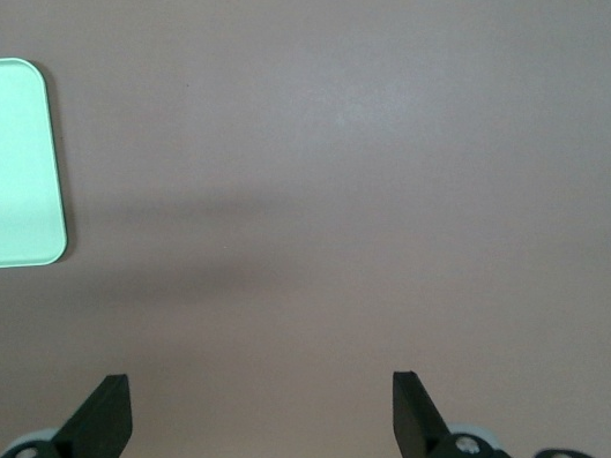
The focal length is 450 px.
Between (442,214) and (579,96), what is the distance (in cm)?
23.2

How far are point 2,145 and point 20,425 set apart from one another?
1.312ft

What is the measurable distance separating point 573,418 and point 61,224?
0.779 metres

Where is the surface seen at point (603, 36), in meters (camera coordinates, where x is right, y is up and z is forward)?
(0.381, 0.247, 0.572)

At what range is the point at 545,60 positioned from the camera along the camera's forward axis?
57.4cm

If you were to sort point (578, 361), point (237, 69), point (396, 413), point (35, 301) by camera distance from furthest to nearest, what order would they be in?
point (578, 361)
point (35, 301)
point (237, 69)
point (396, 413)

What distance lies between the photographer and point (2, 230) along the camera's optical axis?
0.578 metres

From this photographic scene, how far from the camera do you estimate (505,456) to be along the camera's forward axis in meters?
0.109

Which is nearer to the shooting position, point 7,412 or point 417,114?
point 417,114

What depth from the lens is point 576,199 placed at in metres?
0.611

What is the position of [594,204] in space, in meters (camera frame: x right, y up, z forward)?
(0.392, 0.033, 0.614)

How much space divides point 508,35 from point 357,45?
0.194 meters

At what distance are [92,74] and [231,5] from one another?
0.196m

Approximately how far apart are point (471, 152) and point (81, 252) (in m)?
0.538

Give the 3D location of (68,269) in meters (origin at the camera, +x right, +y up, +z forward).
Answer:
(-0.322, -0.055, 0.596)

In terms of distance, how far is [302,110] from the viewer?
572 millimetres

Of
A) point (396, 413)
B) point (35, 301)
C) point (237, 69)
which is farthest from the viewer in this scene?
point (35, 301)

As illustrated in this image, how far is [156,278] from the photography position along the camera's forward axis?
23.81 inches

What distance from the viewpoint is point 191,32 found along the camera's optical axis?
54.7cm

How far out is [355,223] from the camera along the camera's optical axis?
1.979ft

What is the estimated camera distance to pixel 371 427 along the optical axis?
66.2 cm

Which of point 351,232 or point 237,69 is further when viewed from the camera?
point 351,232

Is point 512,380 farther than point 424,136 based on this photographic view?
Yes
